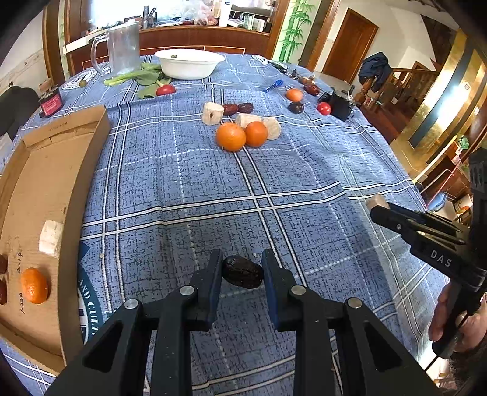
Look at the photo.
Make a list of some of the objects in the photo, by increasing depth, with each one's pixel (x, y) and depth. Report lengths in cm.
red tomato: [166, 89], 24.7 cm
white bowl: [183, 64], 26.5 cm
green leafy vegetable: [143, 77], 28.7 cm
red tomato: [324, 108], 32.1 cm

